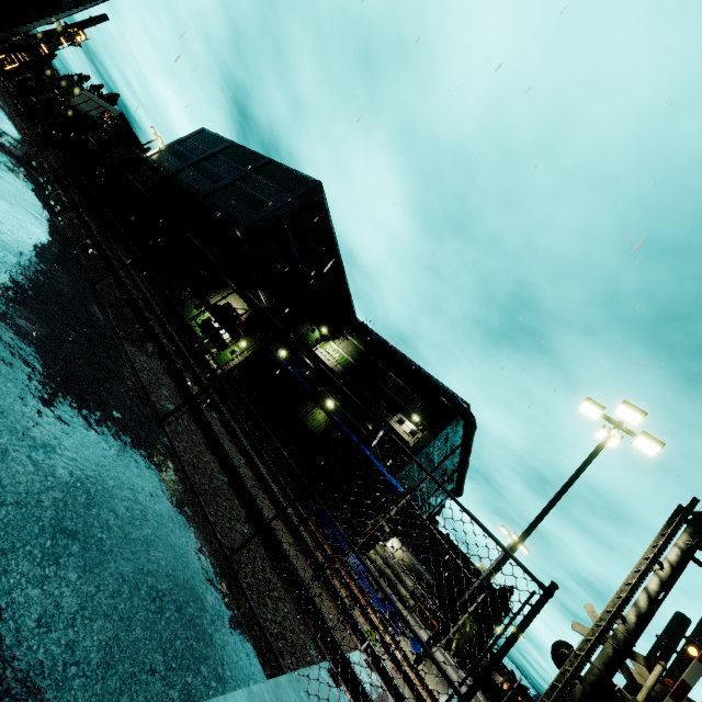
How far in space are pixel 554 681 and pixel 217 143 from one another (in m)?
47.3

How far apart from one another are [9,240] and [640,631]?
15.6 m

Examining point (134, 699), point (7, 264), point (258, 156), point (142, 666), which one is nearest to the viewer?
point (134, 699)

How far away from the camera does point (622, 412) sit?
1130cm

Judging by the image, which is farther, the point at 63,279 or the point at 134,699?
the point at 63,279

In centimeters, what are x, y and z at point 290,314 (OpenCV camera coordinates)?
(-587, -354, 3384)

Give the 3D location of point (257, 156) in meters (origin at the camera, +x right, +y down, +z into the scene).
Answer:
(-9.13, -18.95, 34.16)

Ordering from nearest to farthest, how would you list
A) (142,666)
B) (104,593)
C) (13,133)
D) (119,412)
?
(142,666)
(104,593)
(119,412)
(13,133)

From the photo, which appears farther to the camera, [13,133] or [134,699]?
[13,133]

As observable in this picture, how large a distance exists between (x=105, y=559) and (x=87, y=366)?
2461mm

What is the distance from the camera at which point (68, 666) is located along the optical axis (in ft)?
5.68

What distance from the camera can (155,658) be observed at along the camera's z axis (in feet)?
6.81

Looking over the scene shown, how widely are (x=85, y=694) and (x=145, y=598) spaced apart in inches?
25.3

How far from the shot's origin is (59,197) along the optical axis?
11.5 m

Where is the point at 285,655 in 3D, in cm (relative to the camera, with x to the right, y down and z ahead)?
(-59, 277, 319)

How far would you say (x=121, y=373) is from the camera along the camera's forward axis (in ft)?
15.9

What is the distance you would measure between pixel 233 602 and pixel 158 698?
127 centimetres

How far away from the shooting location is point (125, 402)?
13.9ft

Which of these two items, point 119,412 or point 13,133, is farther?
point 13,133

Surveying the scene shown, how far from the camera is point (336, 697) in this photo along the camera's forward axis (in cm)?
332

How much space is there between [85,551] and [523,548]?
3223 cm

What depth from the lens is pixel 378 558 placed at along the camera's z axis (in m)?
31.9

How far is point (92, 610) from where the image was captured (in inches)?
79.5
